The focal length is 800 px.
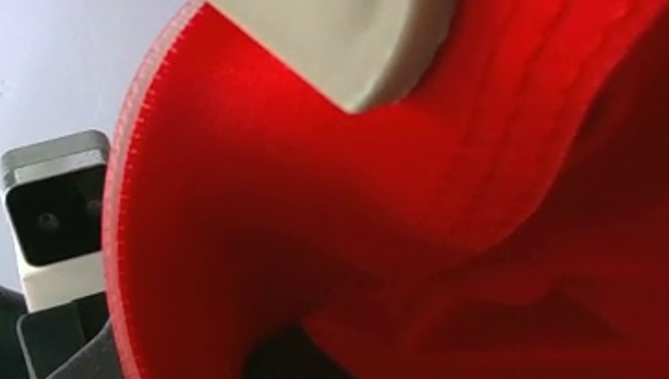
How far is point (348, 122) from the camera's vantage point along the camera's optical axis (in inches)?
3.34

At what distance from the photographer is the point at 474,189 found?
0.275ft

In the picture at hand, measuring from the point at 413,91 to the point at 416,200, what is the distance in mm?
13

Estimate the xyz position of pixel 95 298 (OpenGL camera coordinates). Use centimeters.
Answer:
(-8.8, -4.0, -28.5)

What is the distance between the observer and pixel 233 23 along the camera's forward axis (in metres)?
0.085

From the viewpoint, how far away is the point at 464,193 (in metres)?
0.084

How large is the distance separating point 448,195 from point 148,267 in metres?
0.033

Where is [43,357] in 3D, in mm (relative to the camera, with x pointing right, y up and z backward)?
(-106, -61, -279)

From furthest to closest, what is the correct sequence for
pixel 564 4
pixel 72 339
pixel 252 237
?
1. pixel 72 339
2. pixel 252 237
3. pixel 564 4

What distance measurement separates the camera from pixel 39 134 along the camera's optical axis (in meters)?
0.767

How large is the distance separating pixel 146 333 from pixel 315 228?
0.075ft

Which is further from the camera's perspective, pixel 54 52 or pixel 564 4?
pixel 54 52

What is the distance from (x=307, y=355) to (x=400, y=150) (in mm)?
31

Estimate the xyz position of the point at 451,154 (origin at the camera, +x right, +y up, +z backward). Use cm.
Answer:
(1.1, 0.4, -8.2)

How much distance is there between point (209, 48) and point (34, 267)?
239 millimetres

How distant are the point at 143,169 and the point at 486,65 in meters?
0.037

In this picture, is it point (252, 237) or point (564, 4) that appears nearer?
point (564, 4)

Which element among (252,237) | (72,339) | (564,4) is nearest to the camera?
(564,4)

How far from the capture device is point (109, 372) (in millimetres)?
92

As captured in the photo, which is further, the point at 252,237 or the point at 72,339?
the point at 72,339

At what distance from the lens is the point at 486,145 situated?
0.080 metres

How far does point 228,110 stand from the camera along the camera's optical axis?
87 mm

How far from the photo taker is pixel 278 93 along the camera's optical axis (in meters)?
0.086
